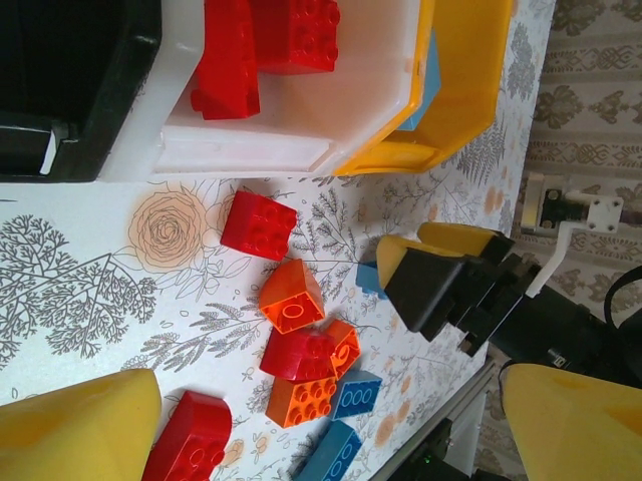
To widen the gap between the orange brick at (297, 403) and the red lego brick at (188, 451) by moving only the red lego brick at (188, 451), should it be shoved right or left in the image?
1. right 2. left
2. left
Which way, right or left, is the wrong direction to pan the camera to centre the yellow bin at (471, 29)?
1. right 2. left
2. left
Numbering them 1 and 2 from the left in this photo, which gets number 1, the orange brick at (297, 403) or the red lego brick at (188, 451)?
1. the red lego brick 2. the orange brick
1. the red lego brick
